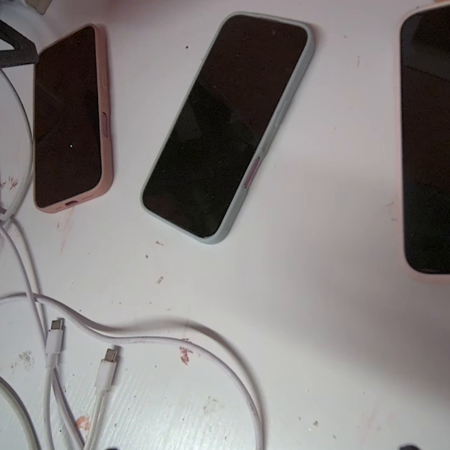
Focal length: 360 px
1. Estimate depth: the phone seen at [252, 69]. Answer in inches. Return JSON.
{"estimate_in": 9.7}
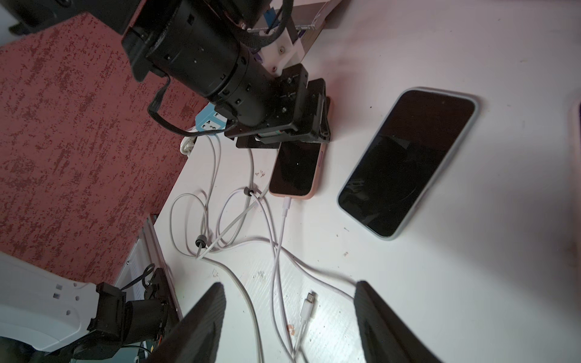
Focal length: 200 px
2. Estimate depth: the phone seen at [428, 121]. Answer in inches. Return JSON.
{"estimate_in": 8.3}
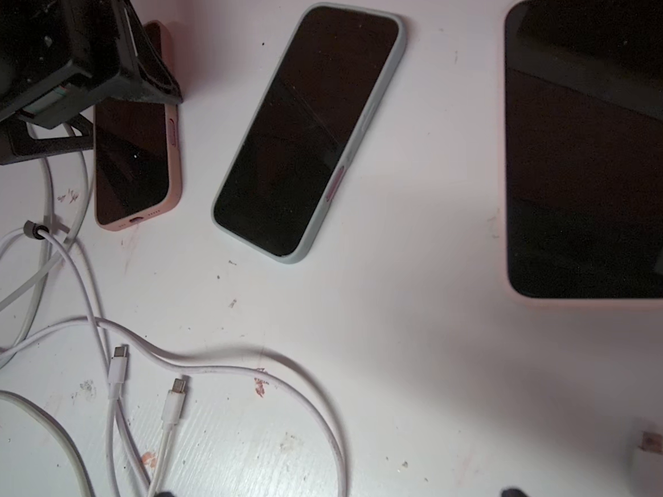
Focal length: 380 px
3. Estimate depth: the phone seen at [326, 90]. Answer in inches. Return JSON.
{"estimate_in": 9.3}
